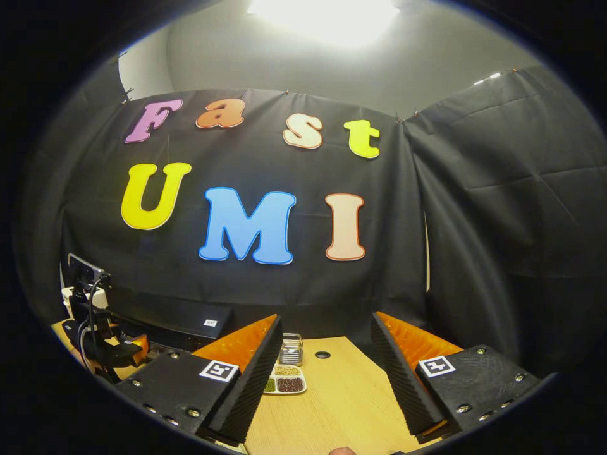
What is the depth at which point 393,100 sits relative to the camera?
1178mm

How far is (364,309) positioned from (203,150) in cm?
103.0

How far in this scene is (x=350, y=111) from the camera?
1002 mm

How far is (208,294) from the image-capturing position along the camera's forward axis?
0.643m

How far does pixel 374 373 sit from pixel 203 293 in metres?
0.642

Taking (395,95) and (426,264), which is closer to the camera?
(426,264)

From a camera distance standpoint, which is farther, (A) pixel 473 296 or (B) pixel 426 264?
(B) pixel 426 264

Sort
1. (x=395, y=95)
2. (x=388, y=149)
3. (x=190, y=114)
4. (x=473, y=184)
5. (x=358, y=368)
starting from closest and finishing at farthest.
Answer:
1. (x=358, y=368)
2. (x=473, y=184)
3. (x=190, y=114)
4. (x=388, y=149)
5. (x=395, y=95)

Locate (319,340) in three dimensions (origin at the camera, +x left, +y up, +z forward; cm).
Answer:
(-5.4, -51.2, 69.2)

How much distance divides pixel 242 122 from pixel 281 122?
186 millimetres

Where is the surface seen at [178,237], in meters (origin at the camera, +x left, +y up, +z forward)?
(0.469, -0.041, 0.657)

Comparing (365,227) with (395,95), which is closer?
(365,227)

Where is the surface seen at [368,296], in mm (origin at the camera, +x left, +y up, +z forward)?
(-268, -331, 778)

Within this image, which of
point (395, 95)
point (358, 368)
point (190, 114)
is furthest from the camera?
point (395, 95)

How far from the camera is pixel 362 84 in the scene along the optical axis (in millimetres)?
1180

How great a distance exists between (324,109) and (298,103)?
146 mm

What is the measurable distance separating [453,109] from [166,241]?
1.487 metres

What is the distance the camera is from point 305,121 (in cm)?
90.1

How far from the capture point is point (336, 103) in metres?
0.997

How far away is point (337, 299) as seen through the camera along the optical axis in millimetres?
744

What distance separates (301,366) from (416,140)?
130.5 centimetres

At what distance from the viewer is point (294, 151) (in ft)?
2.740

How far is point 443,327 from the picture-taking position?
0.604 metres
